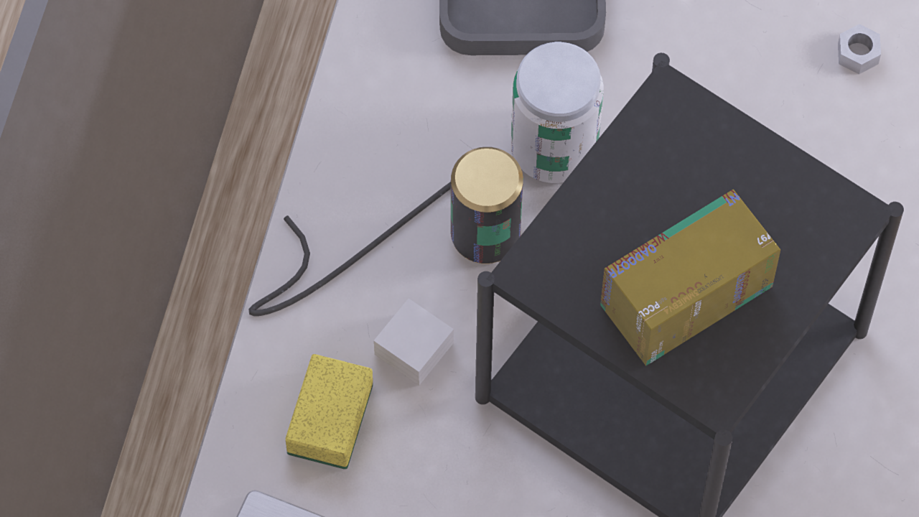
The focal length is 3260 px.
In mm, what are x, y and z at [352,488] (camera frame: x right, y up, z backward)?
(-97, -210, -2966)

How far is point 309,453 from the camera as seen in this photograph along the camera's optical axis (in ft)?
9.711

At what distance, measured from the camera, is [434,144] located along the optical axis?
3112mm

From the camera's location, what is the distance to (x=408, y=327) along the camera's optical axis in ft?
9.831

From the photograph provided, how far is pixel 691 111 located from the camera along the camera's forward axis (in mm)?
2829

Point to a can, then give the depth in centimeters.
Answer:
(485, 204), 295.1 centimeters

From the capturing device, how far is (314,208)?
121.39 inches

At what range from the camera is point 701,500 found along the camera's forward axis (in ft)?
9.661

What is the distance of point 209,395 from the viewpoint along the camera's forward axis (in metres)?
3.833

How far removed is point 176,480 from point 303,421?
86.3 cm

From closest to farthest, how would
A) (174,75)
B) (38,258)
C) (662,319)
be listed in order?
(662,319)
(38,258)
(174,75)

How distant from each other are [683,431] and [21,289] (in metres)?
0.653

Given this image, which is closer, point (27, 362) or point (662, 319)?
point (662, 319)

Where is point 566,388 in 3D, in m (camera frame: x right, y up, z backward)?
(0.099, -0.120, -2.990)

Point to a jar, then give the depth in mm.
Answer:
[555,110], 2970 mm

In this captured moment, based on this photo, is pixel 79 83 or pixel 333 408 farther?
pixel 79 83

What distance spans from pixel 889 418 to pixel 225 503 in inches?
24.21

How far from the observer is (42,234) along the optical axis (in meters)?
3.150

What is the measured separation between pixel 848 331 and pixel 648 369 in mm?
352
